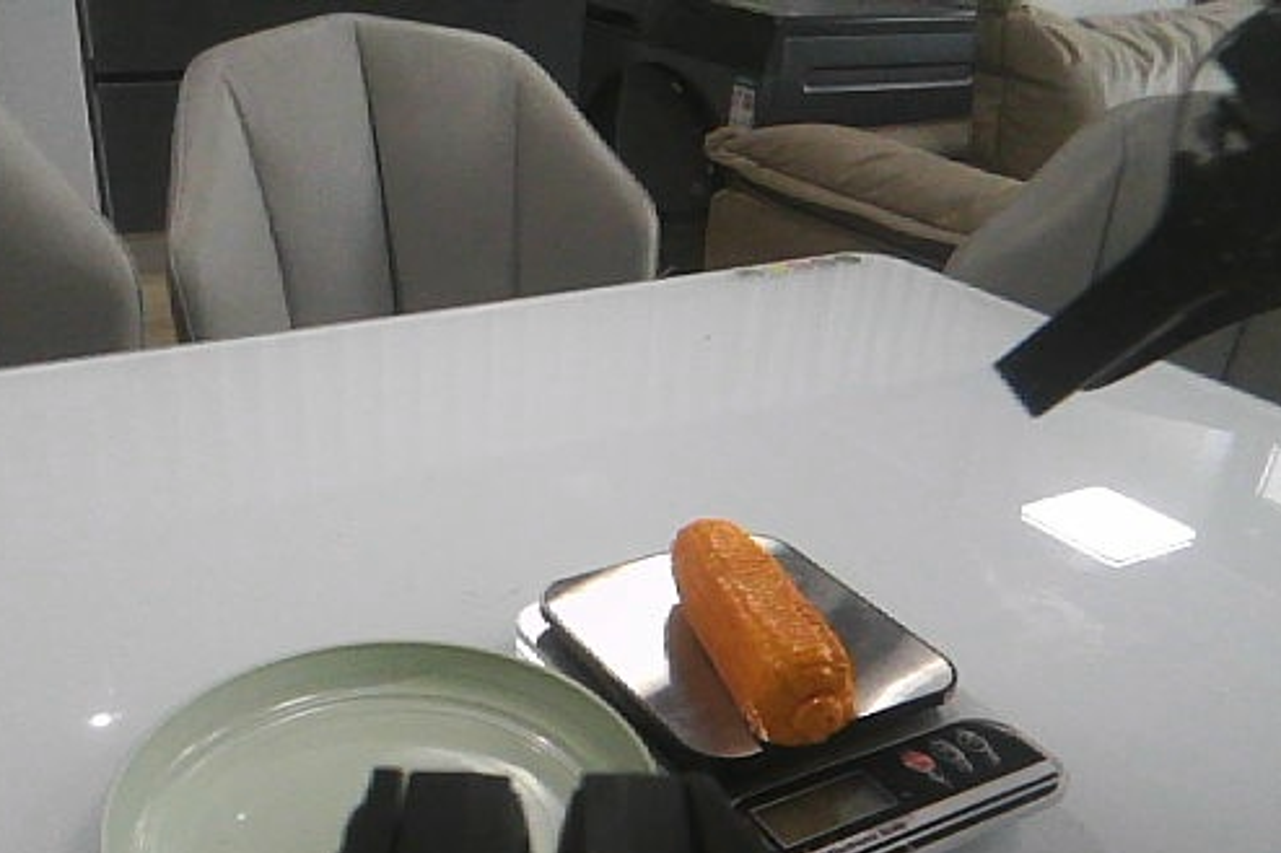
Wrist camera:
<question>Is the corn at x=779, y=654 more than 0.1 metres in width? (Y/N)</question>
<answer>N</answer>
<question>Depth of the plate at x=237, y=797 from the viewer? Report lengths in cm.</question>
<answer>I'd estimate 47.8 centimetres.</answer>
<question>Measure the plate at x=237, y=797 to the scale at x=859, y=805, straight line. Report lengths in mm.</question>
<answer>The distance is about 232 millimetres.</answer>
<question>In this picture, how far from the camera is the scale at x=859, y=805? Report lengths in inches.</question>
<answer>It's about 18.6 inches away.</answer>
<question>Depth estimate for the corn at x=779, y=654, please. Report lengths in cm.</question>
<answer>About 46.5 centimetres from the camera.</answer>
